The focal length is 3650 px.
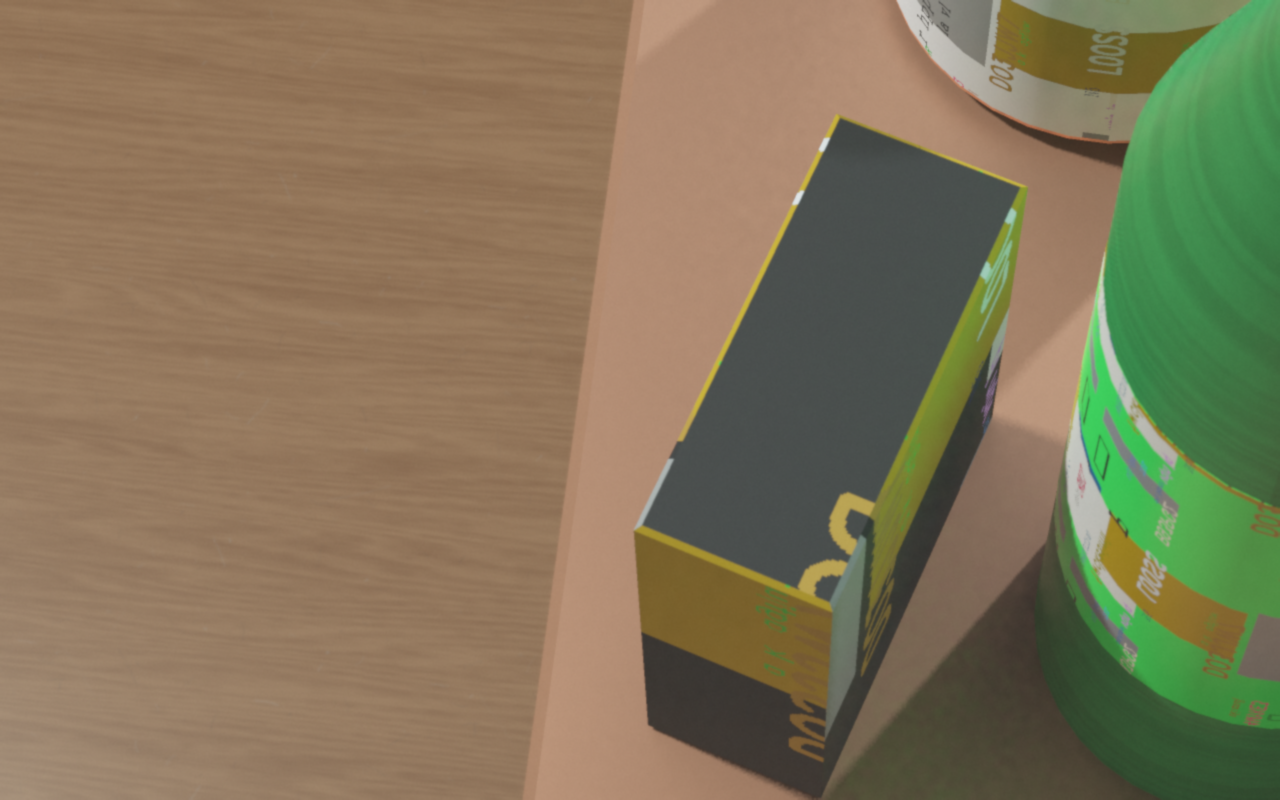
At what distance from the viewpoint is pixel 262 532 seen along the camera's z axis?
1343 millimetres

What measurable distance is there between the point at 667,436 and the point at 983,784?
7.3cm

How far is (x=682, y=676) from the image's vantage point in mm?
517

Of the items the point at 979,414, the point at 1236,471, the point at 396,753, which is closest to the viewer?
the point at 1236,471

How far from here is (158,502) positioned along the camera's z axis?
1349mm

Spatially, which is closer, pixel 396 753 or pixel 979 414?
pixel 979 414

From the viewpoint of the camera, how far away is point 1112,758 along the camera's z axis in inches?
21.10

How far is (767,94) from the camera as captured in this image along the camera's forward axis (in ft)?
1.928

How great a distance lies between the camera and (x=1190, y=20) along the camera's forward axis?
1.783 ft

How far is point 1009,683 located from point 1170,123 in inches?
5.93

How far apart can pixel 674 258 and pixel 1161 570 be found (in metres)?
0.132

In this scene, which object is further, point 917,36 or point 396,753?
point 396,753

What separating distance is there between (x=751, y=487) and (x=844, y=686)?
0.163 ft

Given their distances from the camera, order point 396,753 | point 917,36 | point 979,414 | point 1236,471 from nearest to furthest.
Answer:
point 1236,471, point 979,414, point 917,36, point 396,753

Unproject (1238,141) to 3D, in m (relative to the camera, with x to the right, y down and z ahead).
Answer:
(0.065, -0.028, 0.397)

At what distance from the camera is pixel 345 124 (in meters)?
1.411

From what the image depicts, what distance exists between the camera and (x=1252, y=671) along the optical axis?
48.1cm

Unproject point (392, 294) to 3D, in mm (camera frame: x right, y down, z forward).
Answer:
(-94, -40, 1381)

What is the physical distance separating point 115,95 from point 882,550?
96.6 centimetres

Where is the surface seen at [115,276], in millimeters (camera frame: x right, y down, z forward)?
(-199, -47, 1387)

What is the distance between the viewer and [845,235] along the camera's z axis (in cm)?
48.9

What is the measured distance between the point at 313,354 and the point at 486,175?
0.323 ft
